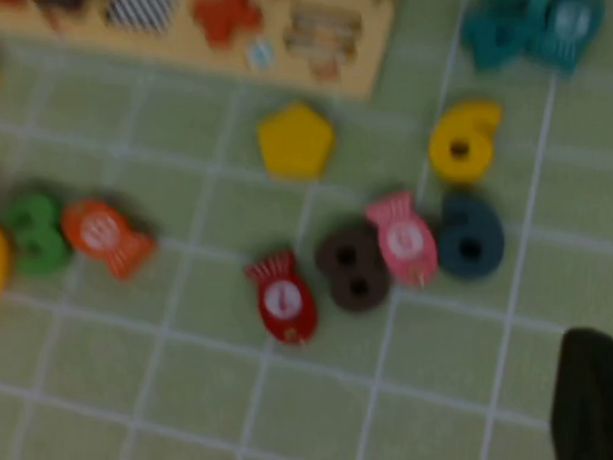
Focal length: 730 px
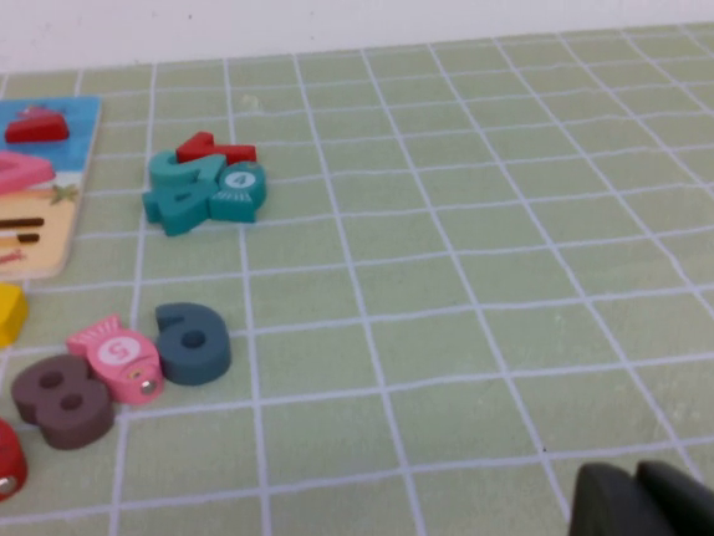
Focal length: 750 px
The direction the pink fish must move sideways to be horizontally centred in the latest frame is right.
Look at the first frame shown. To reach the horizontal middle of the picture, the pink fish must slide left.
